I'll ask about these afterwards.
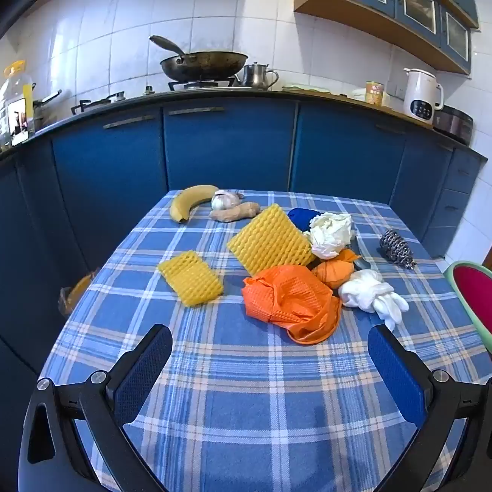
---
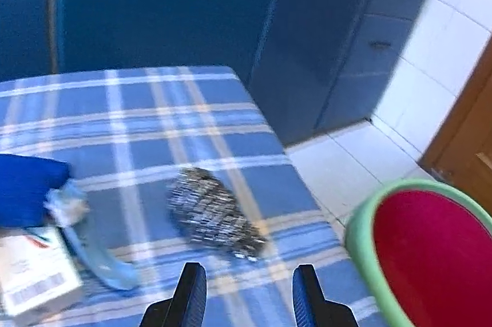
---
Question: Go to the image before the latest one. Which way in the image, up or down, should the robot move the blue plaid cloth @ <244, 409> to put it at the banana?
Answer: up

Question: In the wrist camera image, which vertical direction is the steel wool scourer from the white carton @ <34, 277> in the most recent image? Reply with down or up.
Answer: up

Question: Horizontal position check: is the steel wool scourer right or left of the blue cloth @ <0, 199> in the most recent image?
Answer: right

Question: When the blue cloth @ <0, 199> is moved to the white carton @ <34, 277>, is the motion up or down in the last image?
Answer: down

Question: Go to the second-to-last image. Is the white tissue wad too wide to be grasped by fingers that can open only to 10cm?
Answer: no

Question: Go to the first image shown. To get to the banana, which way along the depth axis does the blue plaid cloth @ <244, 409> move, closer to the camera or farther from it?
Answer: farther

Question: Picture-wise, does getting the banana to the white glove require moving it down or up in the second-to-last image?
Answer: down

